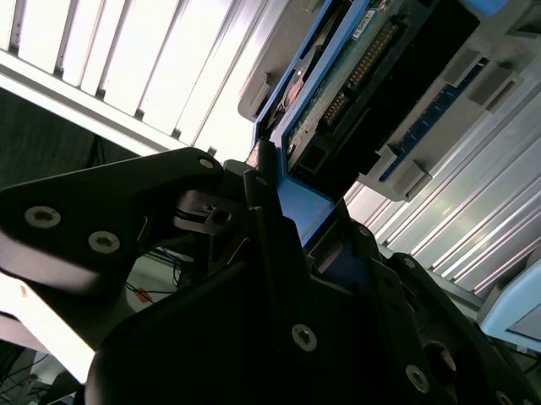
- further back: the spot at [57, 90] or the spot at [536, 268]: The spot at [536, 268].
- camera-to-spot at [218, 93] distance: 31.9 centimetres.
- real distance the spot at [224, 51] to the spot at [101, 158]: 99.5 centimetres.
